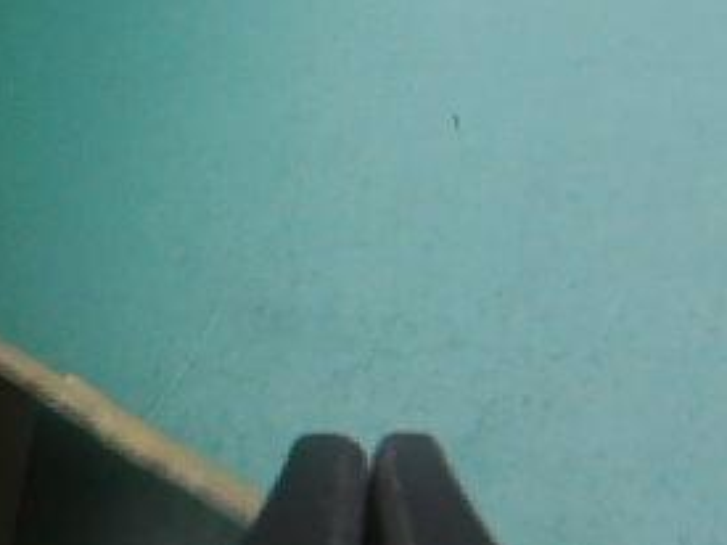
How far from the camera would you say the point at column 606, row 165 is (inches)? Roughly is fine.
Approx. 16 inches.
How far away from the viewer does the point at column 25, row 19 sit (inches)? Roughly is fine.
Approx. 16 inches.
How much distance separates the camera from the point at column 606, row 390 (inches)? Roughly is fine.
Approx. 15 inches.
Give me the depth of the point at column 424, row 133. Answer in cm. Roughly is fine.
Approx. 41 centimetres.
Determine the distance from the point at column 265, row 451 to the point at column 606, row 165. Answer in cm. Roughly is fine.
Approx. 14 centimetres.
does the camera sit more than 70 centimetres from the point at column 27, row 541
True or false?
False.
